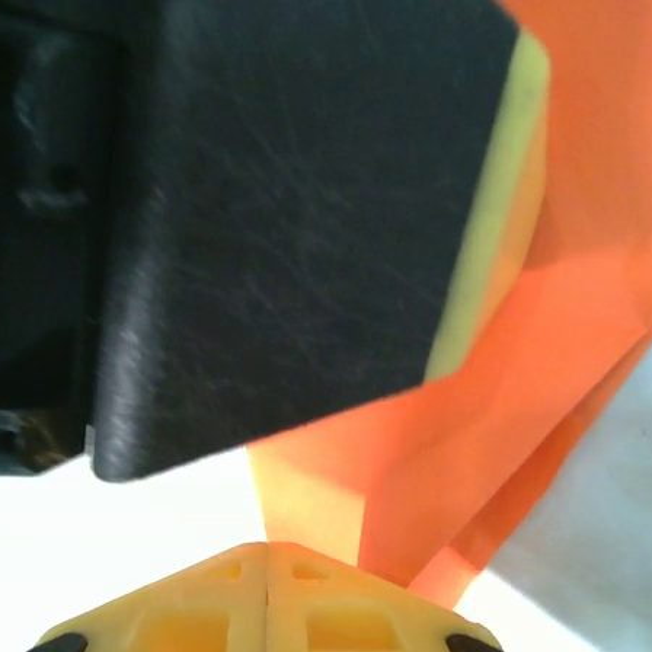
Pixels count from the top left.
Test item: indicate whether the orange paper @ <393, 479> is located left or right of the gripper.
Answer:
right
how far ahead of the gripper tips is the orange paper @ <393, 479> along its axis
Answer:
about 0.023 metres
